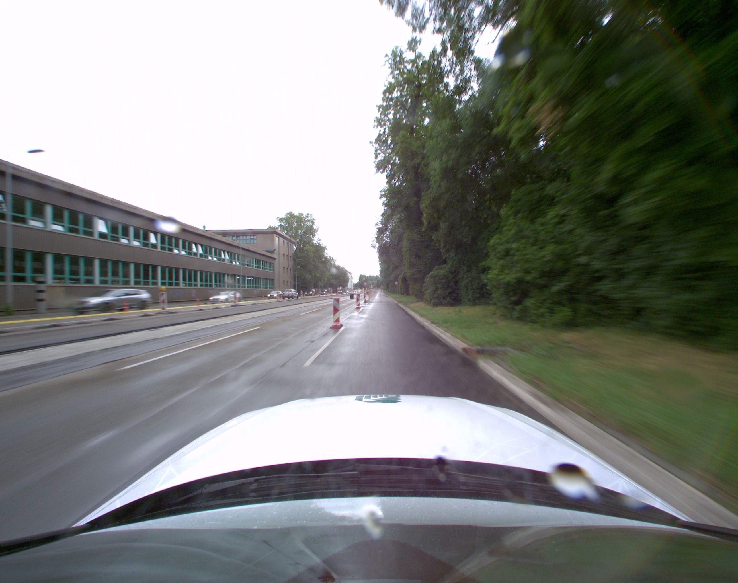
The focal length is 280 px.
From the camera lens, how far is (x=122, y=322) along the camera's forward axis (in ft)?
36.8

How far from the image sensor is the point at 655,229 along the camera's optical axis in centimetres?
588

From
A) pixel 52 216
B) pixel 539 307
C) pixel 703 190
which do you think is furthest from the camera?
pixel 52 216

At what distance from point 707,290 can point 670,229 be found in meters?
1.17

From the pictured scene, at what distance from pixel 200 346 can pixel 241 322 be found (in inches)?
218

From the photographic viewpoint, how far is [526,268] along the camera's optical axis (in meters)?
9.53

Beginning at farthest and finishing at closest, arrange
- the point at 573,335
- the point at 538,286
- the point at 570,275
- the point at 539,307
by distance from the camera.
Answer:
the point at 538,286 > the point at 539,307 > the point at 570,275 > the point at 573,335

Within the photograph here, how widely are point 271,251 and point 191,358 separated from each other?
67.1 meters

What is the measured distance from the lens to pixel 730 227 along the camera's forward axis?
404 cm

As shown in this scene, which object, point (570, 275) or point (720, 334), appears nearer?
point (720, 334)

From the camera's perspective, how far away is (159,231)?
3318cm

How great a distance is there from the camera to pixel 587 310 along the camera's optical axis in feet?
27.4

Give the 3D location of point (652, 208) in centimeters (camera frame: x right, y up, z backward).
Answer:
(483, 140, -480)

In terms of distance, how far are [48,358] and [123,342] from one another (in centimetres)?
197

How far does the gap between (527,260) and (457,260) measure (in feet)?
34.0

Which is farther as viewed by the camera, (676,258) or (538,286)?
(538,286)

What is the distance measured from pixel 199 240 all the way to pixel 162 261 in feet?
25.9

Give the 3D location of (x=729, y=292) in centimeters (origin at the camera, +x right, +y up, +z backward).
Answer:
(603, -5, -469)

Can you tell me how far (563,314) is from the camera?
26.0 feet

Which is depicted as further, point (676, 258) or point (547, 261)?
point (547, 261)

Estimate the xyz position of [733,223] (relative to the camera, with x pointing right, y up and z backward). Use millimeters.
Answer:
(5107, 927, -3925)

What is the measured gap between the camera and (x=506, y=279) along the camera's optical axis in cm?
961

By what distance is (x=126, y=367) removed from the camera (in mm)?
5154
